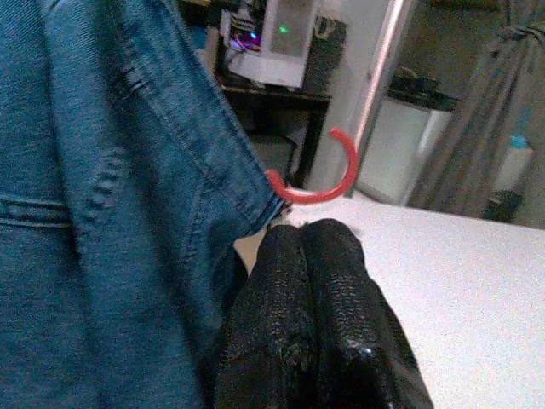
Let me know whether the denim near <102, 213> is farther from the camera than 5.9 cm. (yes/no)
yes
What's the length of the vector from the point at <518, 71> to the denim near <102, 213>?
123.5 cm
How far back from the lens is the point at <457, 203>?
112.7 cm
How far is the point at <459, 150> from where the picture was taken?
111.7 cm
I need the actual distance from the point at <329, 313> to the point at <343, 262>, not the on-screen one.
1.3 cm
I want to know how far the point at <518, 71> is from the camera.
99.3 cm
